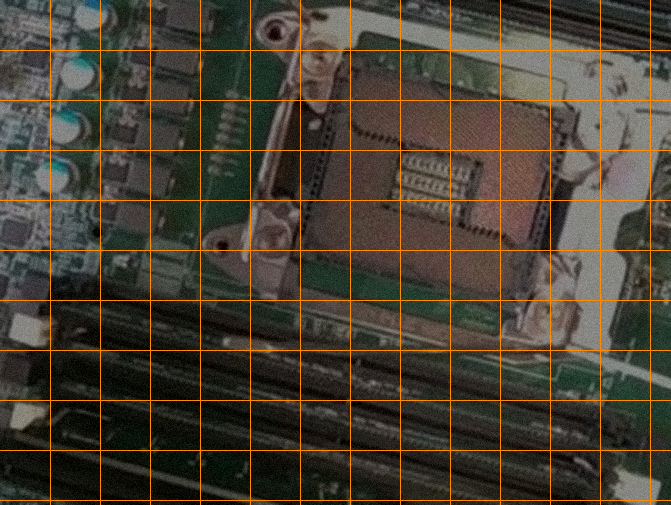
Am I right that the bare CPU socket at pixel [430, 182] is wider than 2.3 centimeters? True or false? true
